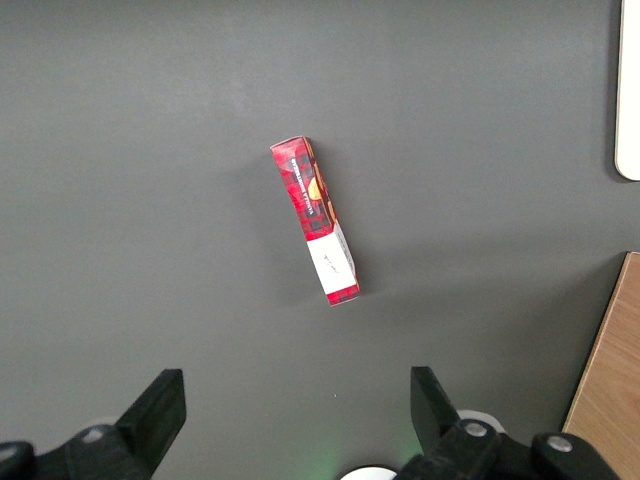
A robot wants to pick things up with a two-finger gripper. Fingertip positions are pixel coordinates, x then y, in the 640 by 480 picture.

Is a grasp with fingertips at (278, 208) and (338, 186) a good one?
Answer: Yes

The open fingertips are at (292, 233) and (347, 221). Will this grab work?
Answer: Yes

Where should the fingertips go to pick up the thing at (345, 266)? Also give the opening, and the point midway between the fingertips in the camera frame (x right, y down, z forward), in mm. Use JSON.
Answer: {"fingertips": [[296, 228], [337, 214]], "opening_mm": 56, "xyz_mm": [-8, -31, 502]}

